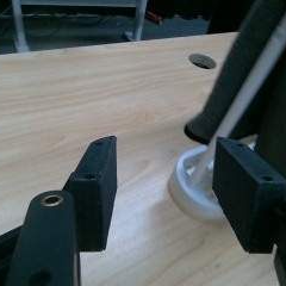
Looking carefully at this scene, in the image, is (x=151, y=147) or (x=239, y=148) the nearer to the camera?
(x=239, y=148)

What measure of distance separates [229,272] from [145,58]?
0.33m

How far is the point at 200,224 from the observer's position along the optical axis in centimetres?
23.3

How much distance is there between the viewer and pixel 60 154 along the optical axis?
0.26m

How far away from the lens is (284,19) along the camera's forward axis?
12.8 cm

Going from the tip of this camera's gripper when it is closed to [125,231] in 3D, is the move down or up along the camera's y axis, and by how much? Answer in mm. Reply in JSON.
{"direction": "down", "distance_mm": 66}

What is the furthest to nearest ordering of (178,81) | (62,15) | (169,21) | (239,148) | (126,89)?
(169,21)
(62,15)
(178,81)
(126,89)
(239,148)

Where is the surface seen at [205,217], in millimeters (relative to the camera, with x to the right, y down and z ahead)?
(56, 66, 231)

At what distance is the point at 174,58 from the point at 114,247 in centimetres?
33.0

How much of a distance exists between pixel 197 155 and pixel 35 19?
192.3 cm

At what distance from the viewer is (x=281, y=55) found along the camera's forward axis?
5.39 inches

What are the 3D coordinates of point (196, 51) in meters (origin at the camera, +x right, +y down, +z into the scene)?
(0.096, -0.165, 0.468)

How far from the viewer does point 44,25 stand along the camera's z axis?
68.64 inches

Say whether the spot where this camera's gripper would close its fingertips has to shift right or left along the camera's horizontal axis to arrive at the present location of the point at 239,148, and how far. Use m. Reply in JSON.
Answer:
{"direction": "right", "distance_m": 0.026}

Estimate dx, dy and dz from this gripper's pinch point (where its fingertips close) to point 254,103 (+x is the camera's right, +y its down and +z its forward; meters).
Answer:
(0.059, -0.032, 0.043)

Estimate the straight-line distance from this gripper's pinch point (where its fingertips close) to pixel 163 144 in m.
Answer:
0.18

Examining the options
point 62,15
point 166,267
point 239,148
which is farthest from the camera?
point 62,15

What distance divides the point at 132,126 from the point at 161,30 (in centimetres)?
199.3

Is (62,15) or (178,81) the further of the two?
(62,15)

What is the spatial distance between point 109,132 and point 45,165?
0.254ft

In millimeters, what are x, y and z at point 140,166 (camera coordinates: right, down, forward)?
(-3, 24, 265)

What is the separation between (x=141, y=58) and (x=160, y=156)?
0.20m

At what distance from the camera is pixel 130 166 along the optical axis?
262 millimetres

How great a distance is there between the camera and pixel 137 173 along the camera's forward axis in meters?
0.26

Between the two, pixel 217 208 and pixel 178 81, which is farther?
pixel 178 81

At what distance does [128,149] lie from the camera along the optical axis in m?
0.28

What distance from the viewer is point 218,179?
99 millimetres
